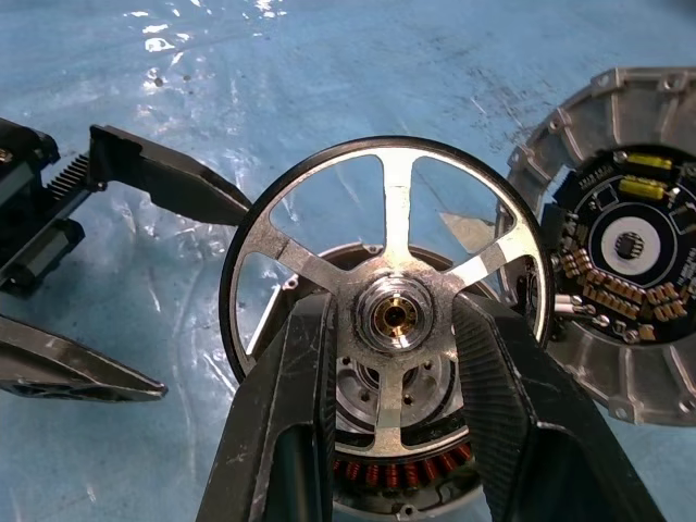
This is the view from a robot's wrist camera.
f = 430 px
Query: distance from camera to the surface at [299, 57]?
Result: 298 millimeters
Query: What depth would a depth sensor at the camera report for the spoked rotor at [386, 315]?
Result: 98 millimeters
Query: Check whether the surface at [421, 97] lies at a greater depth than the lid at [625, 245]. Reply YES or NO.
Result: YES
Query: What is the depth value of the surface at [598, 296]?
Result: 129 millimeters
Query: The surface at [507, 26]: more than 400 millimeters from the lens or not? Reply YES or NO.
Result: NO
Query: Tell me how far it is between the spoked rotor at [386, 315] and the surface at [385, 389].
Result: 22 millimeters
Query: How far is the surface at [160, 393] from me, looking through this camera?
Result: 130 millimeters
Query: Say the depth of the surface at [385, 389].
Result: 108 millimeters
